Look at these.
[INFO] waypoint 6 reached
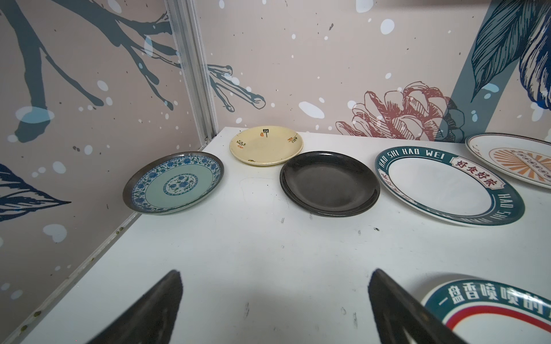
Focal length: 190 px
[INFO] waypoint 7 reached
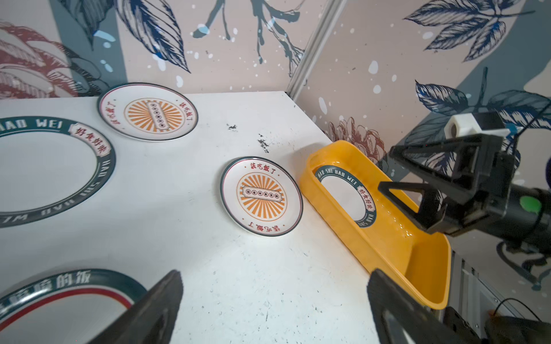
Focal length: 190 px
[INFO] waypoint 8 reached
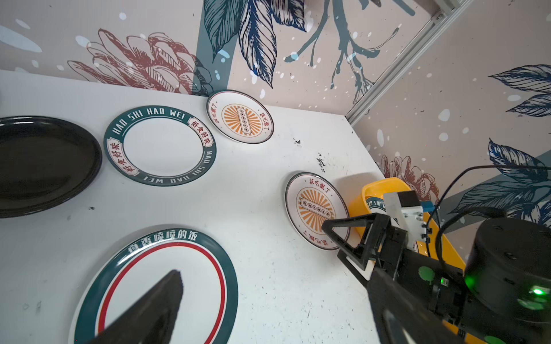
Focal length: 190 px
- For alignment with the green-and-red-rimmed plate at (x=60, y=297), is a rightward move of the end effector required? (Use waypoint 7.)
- No
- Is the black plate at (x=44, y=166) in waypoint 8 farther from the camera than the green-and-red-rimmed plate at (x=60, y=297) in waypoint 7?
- Yes
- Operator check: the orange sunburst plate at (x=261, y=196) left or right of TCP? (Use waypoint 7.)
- Left
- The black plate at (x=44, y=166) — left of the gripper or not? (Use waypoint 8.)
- Yes
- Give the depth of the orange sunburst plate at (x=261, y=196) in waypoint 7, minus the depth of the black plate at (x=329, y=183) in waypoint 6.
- 10.0 cm
